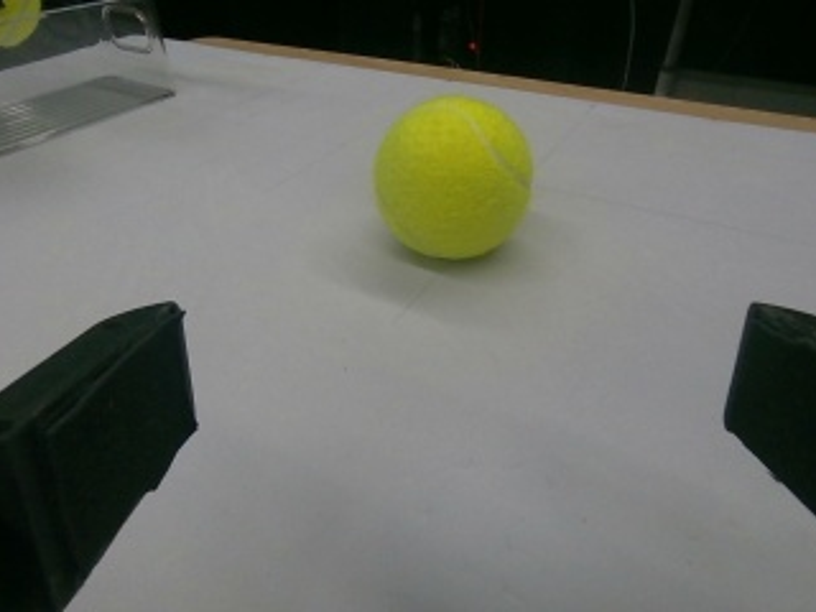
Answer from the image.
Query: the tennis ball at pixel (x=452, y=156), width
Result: About 59mm.
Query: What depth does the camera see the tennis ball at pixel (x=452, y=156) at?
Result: About 202mm.
